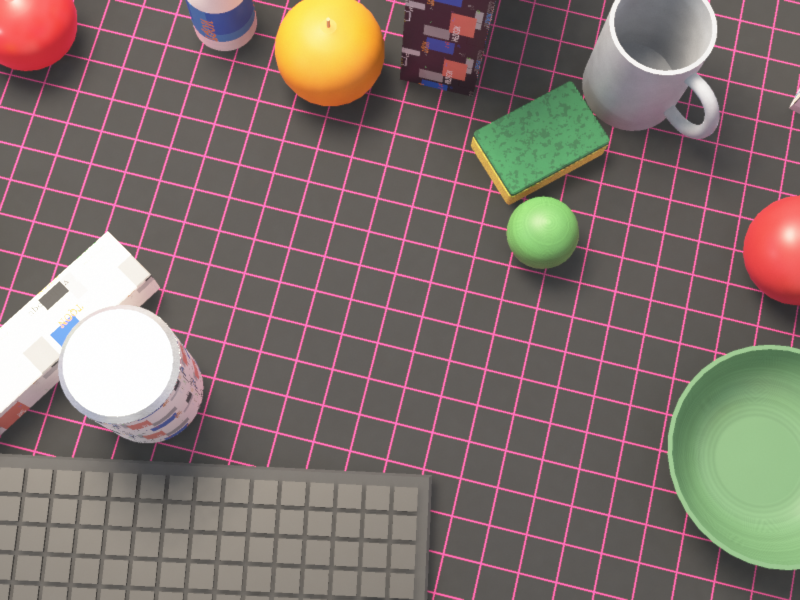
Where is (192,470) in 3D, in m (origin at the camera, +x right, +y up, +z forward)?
(-0.141, -0.116, 0.758)

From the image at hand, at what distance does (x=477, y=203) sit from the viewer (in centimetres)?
82.5

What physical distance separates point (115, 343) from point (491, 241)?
0.286 m

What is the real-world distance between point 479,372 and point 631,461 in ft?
0.404

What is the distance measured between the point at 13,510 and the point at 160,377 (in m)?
0.162

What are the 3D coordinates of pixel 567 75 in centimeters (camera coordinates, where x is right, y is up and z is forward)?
(12.8, 17.2, 85.2)

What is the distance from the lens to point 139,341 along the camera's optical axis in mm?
681

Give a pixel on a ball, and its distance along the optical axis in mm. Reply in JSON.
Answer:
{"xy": [542, 232], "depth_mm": 769}

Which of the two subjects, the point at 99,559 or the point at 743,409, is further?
the point at 743,409

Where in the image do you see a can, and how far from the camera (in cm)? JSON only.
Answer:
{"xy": [130, 374], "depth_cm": 67.6}

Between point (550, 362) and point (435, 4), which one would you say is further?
point (550, 362)

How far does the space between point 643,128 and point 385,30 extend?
210 mm

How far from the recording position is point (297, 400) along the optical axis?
30.94 inches

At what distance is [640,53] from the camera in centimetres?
85.4

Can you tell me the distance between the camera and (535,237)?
2.528 feet

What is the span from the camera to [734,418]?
0.788m

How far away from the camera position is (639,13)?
811mm

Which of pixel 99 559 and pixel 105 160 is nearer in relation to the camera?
pixel 99 559

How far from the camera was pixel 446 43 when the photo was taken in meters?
0.773
